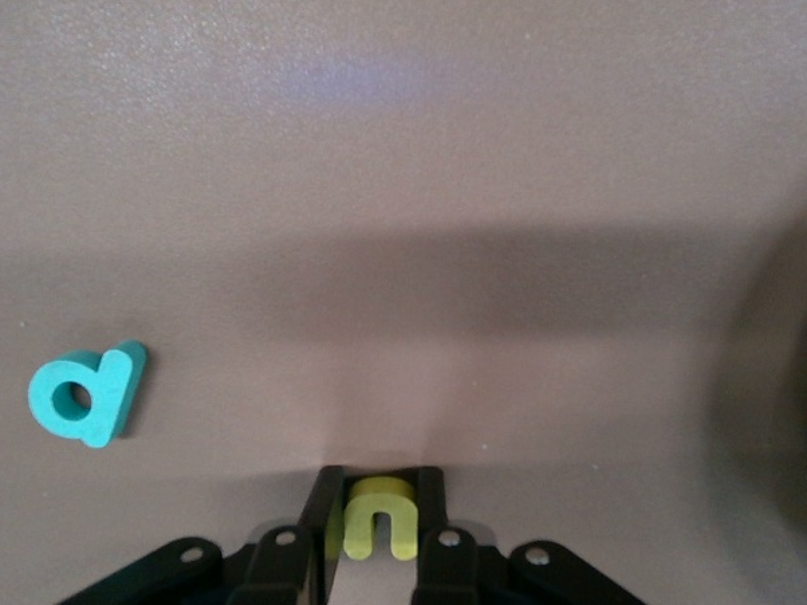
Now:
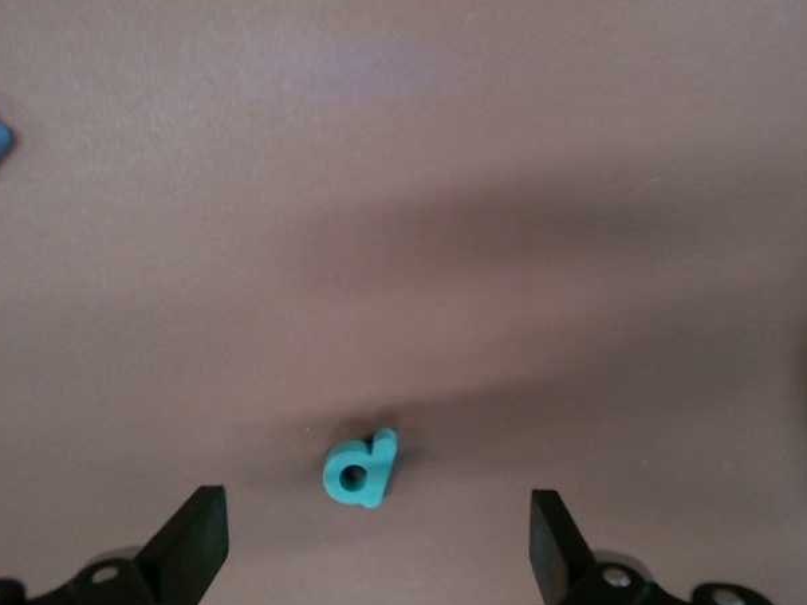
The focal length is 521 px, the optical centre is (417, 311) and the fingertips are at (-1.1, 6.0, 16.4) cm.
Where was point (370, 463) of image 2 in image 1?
[95, 383]
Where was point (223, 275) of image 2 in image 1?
out of view
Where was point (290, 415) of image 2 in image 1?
[1, 300]
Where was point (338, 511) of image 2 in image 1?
[46, 442]
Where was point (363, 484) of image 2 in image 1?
[87, 414]
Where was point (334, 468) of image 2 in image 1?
[46, 382]
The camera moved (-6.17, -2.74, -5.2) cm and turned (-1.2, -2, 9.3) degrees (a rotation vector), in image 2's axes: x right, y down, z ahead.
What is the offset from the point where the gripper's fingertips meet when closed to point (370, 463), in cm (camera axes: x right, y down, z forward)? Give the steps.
Match in image 1: (95, 383)
Lens distortion: small
Corrected for the turn = (95, 383) rotated by (1.2, 2, -9.3) degrees = (135, 419)
Shift in x = 135 - 370 = -235 px
Pixels from centre = 135 - 417 = -282 px
Depth = (focal length * move right - pixels from centre * move ahead) / shift = (521 * (-6.17) - (-282) * (-5.2)) / (-235) = (-3214.57 - 1466.4) / (-235) = -4680.97 / (-235) = 19.9 cm
Right of the camera = (x - centre x) * depth / focal length = (370 - 417) * 19.9 / 521 = -1.8 cm
Down from the camera = (y - centre y) * depth / focal length = (463 - 311) * 19.9 / 521 = 5.8 cm
Offset = (right, down, depth) - fingertips = (-1.8, 5.8, 19.9) - (-1.1, 6.0, 16.4) = (-0.7, -0.2, 3.5) cm
Would closing now pinch that exact spot? no
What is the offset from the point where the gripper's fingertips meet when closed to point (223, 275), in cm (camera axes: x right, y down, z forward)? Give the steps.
Match in image 1: out of view, so can't triangulate
Estimated depth ~ 18.4 cm
Right of the camera = (x - centre x) * depth / focal length = (223 - 417) * 18.4 / 521 = -6.9 cm
Down from the camera = (y - centre y) * depth / focal length = (275 - 311) * 18.4 / 521 = -1.3 cm
Offset = (right, down, depth) - fingertips = (-6.9, -1.3, 18.4) - (-1.1, 6.0, 16.4) = (-5.8, -7.3, 2.0) cm
Would closing now pinch that exact spot? no
